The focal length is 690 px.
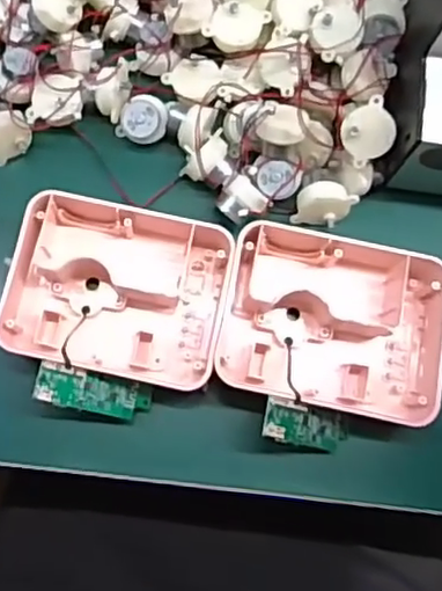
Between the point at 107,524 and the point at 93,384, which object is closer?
the point at 93,384

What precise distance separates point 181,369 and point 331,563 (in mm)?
225

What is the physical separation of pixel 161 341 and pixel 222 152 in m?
0.126

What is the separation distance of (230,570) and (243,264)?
0.851ft

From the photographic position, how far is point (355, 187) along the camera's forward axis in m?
0.440

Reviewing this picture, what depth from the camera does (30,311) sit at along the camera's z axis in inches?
17.03

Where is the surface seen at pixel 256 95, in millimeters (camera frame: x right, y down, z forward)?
(23, -130, 443)

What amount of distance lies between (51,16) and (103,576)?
15.35 inches

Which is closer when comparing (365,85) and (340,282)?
(365,85)

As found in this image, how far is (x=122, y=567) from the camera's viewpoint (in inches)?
20.59

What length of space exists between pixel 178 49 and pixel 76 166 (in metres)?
0.105

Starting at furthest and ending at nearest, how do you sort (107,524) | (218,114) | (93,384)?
1. (107,524)
2. (218,114)
3. (93,384)

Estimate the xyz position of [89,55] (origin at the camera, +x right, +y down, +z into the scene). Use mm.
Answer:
(-88, -161, 446)

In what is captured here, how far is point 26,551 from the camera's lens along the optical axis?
48.7cm

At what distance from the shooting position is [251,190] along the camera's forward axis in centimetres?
43.2

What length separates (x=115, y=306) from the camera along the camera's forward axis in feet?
1.425

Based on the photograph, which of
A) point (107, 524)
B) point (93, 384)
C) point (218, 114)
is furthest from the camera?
point (107, 524)

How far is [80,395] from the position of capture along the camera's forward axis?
403 mm

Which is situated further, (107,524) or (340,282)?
(107,524)

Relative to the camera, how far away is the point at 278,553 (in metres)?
0.555

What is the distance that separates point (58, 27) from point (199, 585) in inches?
16.25

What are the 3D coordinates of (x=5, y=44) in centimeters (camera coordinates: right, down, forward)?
(-14.6, -16.9, 44.7)

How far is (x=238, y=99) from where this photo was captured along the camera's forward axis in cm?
44.6
